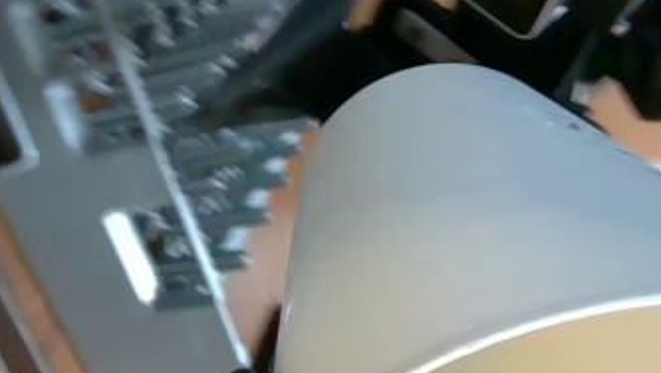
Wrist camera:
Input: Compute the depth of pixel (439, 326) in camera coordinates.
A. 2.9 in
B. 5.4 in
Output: A.
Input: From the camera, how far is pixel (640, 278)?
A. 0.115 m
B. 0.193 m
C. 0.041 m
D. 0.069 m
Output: D.
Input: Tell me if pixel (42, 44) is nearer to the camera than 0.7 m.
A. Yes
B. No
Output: A.
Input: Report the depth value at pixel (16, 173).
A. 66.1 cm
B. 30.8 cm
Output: B.
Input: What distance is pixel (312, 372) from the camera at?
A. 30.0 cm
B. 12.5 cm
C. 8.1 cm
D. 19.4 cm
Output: C.
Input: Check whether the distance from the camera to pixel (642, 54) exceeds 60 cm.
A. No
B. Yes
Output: A.
